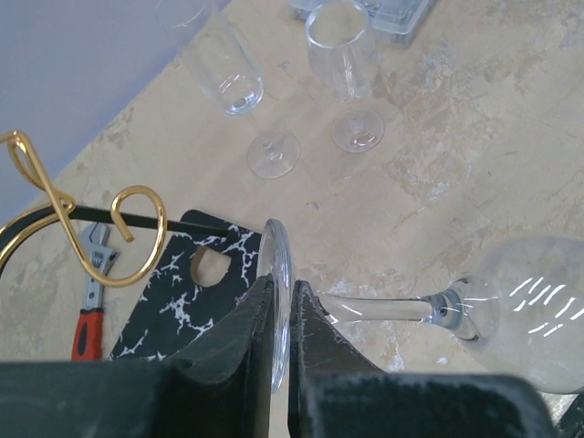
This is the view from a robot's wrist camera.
- In terms of distance to the camera, which is greater: the point at (x=119, y=49) or the point at (x=370, y=342)?
A: the point at (x=370, y=342)
B: the point at (x=119, y=49)
- B
- In terms of distance to the camera, which is greater: the point at (x=318, y=352) or the point at (x=183, y=273)?
A: the point at (x=318, y=352)
B: the point at (x=183, y=273)
- B
- What distance separates the point at (x=471, y=89) from the camera?
A: 35.7 inches
B: 10.4 inches
C: 19.3 inches
- C
- From the point at (x=119, y=49), how far is the point at (x=471, y=89)?
A: 33.1 inches
B: 19.9 inches
C: 11.9 inches
D: 55.3 inches
- B
